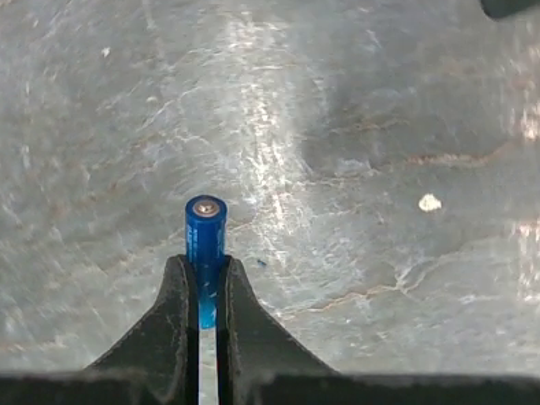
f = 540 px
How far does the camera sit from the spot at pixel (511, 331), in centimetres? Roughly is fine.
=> 21cm.
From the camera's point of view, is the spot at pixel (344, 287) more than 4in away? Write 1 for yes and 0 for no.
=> 1
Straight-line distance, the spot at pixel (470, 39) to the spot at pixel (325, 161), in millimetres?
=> 62mm.
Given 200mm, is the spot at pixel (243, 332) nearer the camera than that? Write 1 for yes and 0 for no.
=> 1
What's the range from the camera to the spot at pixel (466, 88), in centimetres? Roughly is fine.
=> 18cm.
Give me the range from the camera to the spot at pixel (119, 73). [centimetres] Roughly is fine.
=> 21cm.
